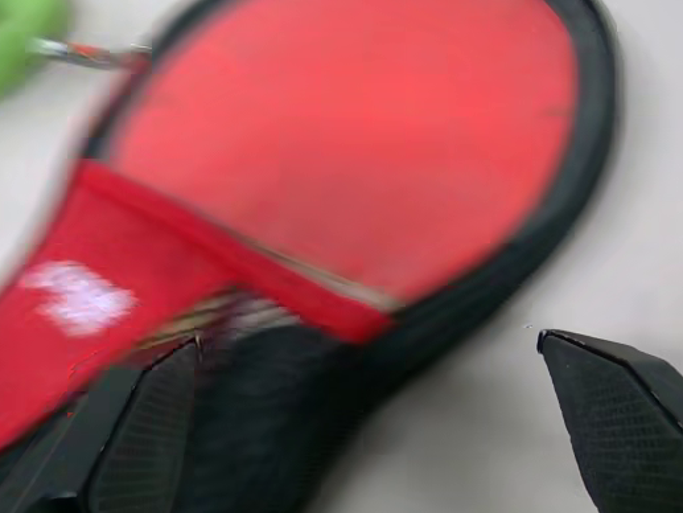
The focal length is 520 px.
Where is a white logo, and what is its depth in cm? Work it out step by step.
Location: (87, 306)
Edge pixels: (59, 326), (90, 270)
Apparent span = √((90 − 59)² + (326 − 270)²) = 64 px
True span ≈ 1.9 cm
Distance from the camera = focal length × true span / apparent span = 520 × 1.9 / 64 = 15.4 cm
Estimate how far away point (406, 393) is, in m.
0.14
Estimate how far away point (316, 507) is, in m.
0.13
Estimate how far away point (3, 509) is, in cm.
5.6
